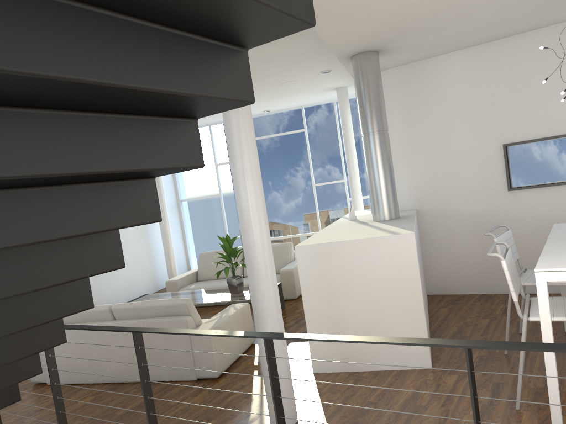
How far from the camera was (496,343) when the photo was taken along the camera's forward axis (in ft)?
4.43

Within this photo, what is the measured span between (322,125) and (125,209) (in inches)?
239

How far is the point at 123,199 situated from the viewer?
66.3 inches

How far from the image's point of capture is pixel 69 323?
3.73m

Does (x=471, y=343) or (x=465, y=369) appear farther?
(x=465, y=369)

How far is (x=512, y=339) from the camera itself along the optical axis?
327cm

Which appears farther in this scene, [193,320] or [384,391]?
[193,320]

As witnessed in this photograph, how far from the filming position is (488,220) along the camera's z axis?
438 cm

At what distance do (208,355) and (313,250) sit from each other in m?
1.03

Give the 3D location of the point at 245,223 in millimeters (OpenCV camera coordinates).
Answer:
(-187, -5, 2458)

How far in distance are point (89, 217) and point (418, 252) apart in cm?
240

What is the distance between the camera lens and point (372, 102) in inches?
154

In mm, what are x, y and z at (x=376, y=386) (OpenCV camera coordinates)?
(544, 943, 2861)

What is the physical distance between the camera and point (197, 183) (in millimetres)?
8114

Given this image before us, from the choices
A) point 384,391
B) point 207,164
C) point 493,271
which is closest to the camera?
point 384,391

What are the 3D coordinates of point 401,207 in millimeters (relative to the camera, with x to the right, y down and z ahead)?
(1152, -166, 4782)

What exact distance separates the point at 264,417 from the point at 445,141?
3007mm

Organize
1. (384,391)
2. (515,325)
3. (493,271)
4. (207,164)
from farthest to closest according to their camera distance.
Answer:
(207,164) → (493,271) → (515,325) → (384,391)

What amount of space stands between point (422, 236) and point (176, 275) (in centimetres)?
393

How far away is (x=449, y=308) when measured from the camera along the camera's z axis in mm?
4184

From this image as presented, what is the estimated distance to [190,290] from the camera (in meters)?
5.28

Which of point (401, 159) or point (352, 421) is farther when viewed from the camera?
point (401, 159)

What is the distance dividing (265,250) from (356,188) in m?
4.07
